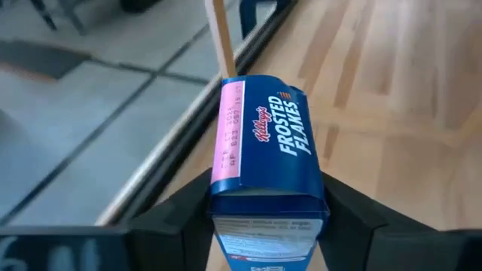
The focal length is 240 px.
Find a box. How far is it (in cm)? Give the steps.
Position in the image: (268, 209)
Opposite edges: (212, 173), (320, 173)
Size in the image = 320 - 212 = 108 px
True size ~ 3.8 cm
Distance = focal length * true size / size in the image = 240 * 3.8 / 108 = 8.4 cm
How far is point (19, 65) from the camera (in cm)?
247.5
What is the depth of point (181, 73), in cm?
195.3
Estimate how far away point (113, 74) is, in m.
2.109
